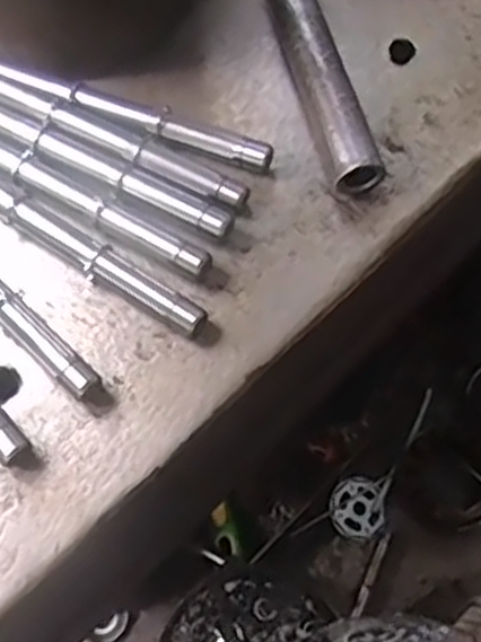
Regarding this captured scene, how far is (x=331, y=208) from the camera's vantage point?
13.30 inches

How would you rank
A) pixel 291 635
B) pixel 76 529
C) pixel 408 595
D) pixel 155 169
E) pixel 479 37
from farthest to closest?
pixel 408 595 > pixel 291 635 > pixel 479 37 > pixel 155 169 > pixel 76 529

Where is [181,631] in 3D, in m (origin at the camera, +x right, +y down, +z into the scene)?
(-0.039, 0.206, 0.566)

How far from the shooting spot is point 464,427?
2.339 feet

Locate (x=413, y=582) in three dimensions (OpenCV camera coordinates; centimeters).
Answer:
(14.5, 21.9, 70.1)

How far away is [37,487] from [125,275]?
8.3 centimetres

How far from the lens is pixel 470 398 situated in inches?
28.71

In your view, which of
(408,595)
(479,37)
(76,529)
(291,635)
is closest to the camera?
(76,529)

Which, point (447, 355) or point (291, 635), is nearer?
point (291, 635)

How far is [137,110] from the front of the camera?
0.344 meters

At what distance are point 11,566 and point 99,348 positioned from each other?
8.1 centimetres

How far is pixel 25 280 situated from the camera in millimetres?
332

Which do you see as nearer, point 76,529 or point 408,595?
point 76,529

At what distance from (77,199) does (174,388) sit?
85mm

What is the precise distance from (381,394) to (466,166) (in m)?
0.432

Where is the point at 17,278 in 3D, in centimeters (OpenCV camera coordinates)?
(-8.8, -1.7, 33.3)

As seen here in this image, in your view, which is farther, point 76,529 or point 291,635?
point 291,635

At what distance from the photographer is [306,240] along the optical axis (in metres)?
0.332

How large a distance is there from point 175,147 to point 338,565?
47.3 centimetres

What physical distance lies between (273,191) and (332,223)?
1.13 inches

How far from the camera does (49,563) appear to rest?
0.934 ft

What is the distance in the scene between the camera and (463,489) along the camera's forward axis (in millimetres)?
688

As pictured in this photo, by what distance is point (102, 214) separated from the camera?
1.065 ft
